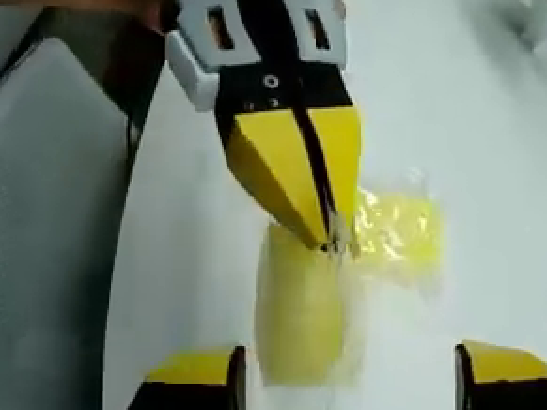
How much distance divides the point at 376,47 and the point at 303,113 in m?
0.480

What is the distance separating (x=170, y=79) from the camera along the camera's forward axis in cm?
50.2

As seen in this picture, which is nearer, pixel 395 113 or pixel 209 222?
pixel 209 222

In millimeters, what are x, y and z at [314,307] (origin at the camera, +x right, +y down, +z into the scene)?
(14, 37, 139)

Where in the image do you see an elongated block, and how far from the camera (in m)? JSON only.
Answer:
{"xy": [301, 305], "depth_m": 0.141}

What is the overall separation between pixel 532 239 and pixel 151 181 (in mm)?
439

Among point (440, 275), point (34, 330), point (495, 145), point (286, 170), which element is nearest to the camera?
point (286, 170)

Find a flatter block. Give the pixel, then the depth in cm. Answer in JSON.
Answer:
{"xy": [390, 228], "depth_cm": 35.5}

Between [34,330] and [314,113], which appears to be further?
[34,330]

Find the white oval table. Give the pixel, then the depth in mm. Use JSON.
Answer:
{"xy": [534, 200], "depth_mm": 418}

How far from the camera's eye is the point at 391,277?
0.373 meters

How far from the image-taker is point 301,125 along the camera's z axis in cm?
13.7

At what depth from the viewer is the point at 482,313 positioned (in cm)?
35.1

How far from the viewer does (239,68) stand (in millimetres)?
137

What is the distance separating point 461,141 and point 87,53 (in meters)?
1.814

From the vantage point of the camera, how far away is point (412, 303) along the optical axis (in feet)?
1.177

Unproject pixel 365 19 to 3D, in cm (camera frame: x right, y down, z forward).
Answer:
(14.2, -30.2, 58.5)

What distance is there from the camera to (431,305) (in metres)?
0.358

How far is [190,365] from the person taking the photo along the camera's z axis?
9.8 cm

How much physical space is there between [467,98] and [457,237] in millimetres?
230
